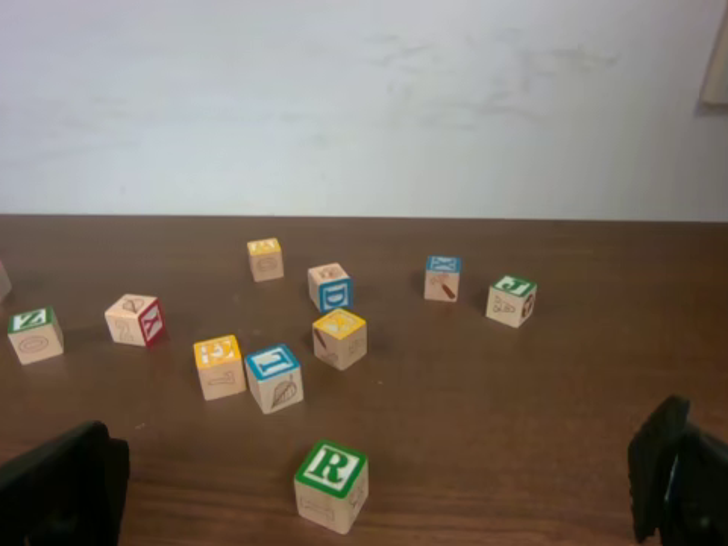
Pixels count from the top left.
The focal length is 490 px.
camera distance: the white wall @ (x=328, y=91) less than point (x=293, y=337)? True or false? false
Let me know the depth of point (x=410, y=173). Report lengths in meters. around 0.605 meters
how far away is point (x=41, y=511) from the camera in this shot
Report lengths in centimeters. around 7.0 centimeters
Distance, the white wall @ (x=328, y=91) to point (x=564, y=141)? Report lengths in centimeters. around 28.1 centimeters
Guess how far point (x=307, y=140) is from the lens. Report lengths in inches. around 23.3 inches
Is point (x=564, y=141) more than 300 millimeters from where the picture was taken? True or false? true
